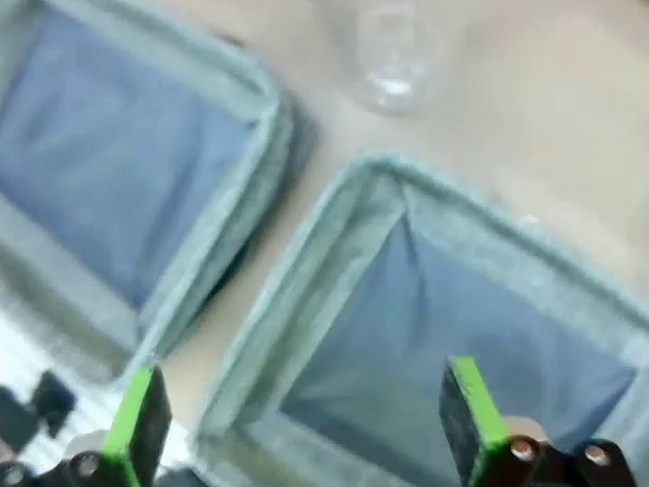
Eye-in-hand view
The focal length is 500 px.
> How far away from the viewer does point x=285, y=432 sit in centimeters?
34.4
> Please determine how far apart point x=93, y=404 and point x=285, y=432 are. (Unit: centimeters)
30.5
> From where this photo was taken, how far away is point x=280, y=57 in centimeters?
34.2
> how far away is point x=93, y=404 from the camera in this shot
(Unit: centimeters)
52.4
